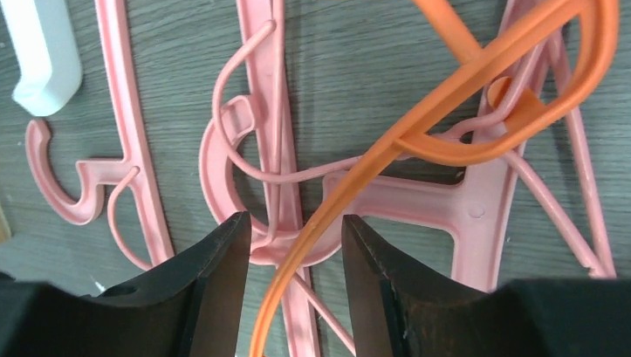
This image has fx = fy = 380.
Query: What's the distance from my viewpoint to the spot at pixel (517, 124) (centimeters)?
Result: 11.0 cm.
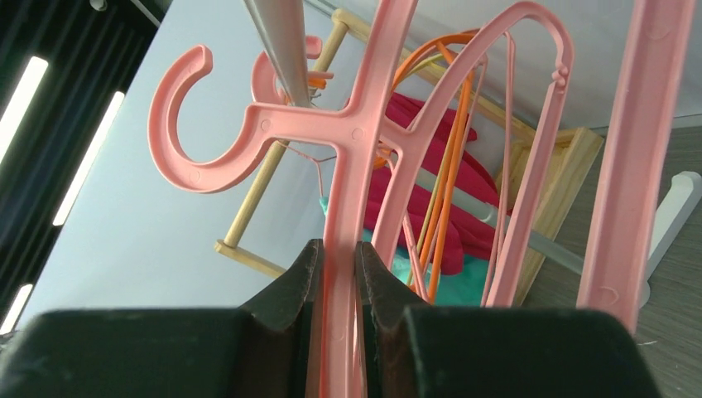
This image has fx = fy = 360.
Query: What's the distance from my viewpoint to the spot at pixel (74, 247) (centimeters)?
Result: 82.5 cm.
